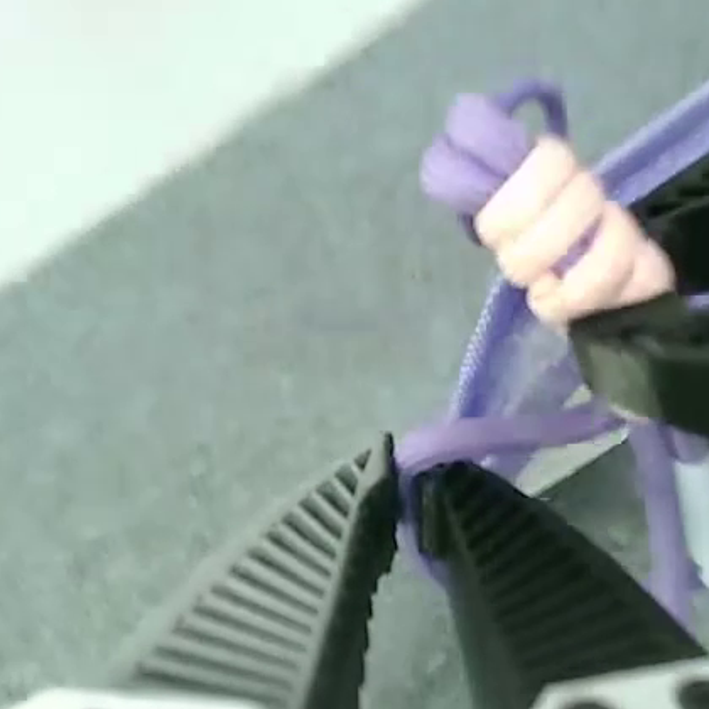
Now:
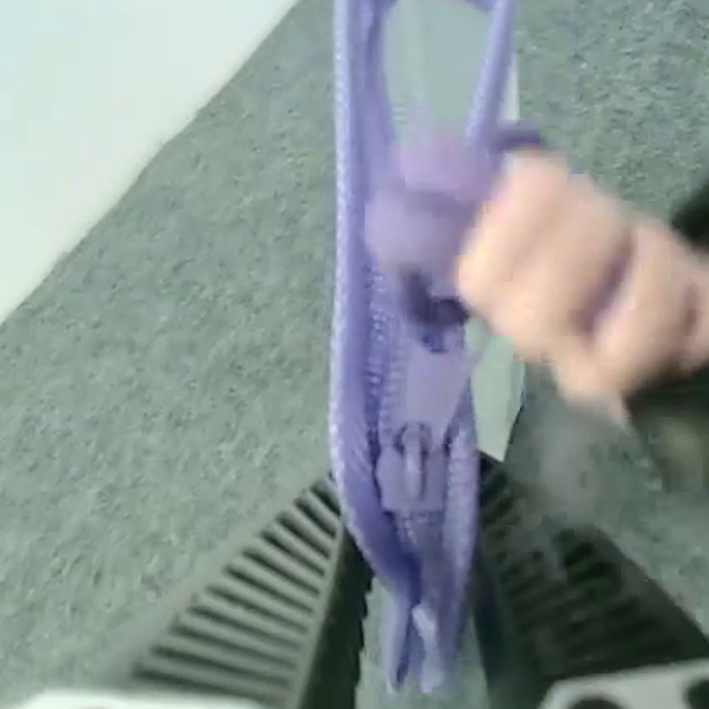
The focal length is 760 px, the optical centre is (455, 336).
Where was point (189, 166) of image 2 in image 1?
[295, 132]
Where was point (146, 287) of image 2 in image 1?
[233, 229]
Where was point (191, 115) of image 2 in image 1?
[305, 88]
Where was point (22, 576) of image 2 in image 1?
[65, 457]
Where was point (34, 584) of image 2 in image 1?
[75, 466]
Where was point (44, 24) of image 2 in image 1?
out of view
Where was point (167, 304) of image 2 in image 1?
[250, 247]
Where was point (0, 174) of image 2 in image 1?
[127, 97]
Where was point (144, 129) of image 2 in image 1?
[261, 90]
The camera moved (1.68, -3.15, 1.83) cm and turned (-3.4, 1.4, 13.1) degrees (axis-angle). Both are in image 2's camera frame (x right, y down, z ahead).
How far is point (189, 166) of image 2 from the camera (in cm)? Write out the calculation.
Match in image 1: (295, 132)
Lens distortion: small
Without the rotation = (295, 132) rotated by (3.4, -1.4, -13.1) degrees = (224, 127)
Parallax in y = 127 − 166 = -39 px
Pixels from centre = 127 − 336 = -209 px
Depth = (focal length × move down − pixels from centre × move ahead) ÷ parallax = (760 × (-3.15) − (-209) × 1.83) ÷ (-39) = (-2394 − (-382.47)) ÷ (-39) = -2011.53 ÷ (-39) = 51.6 cm
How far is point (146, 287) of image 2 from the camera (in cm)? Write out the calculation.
Match in image 1: (233, 229)
Lens distortion: small
Without the rotation = (233, 229) rotated by (3.4, -1.4, -13.1) degrees = (187, 238)
Parallax in y = 238 − 287 = -49 px
Pixels from centre = 238 − 336 = -98 px
Depth = (focal length × move down − pixels from centre × move ahead) ÷ parallax = (760 × (-3.15) − (-98) × 1.83) ÷ (-49) = (-2394 − (-179.34)) ÷ (-49) = -2214.66 ÷ (-49) = 45.2 cm
